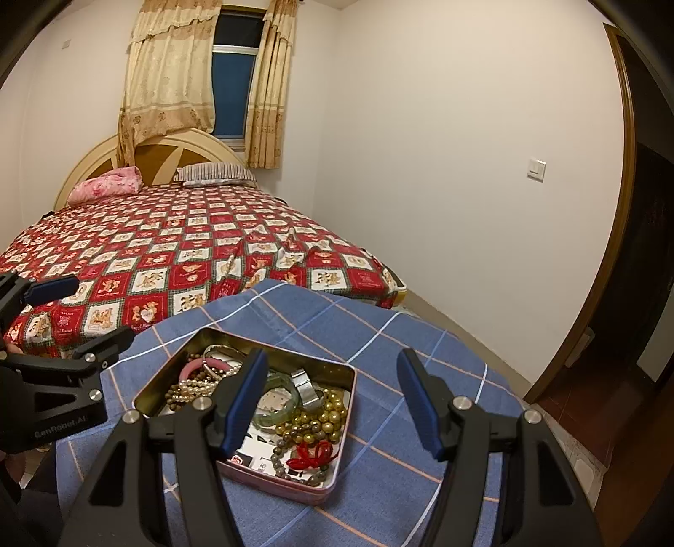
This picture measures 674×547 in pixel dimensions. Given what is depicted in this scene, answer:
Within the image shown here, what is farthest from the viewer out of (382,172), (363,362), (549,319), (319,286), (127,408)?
(382,172)

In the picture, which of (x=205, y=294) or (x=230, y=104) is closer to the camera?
(x=205, y=294)

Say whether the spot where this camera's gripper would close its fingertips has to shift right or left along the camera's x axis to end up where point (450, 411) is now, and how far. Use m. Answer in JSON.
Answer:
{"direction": "right", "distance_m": 0.040}

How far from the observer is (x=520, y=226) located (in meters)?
0.96

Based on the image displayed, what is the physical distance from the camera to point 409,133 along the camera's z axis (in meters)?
1.41

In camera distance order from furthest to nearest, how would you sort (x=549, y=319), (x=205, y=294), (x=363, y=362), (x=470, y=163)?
(x=470, y=163) > (x=549, y=319) > (x=205, y=294) > (x=363, y=362)

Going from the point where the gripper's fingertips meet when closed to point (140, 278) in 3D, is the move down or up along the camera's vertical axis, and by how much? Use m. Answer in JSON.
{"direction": "up", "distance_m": 0.054}

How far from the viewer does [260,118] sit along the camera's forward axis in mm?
1860

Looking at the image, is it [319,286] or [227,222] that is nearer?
[319,286]

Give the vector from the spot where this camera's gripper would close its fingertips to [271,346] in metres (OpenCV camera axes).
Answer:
(-0.068, 0.033, 0.160)

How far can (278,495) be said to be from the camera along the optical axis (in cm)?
16.9

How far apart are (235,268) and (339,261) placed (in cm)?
25.9

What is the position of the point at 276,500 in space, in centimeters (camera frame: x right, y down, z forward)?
(-4.7, 19.1, 16.8)

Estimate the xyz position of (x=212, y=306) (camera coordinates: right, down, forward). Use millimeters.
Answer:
(-194, 32, 400)

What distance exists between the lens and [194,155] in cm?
176.7

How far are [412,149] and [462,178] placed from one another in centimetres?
42.8

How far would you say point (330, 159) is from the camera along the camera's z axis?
7.246 ft

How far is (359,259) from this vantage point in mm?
705

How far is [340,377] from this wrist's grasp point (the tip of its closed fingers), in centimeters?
17.4

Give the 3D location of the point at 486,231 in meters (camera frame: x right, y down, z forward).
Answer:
(0.810, -0.285, 1.128)

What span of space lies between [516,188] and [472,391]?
1.12 m

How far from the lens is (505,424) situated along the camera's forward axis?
6.5 centimetres

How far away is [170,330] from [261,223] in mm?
636

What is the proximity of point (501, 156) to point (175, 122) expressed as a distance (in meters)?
2.31

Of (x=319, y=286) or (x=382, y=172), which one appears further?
(x=382, y=172)

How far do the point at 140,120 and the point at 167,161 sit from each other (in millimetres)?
482

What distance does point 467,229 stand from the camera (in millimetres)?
1226
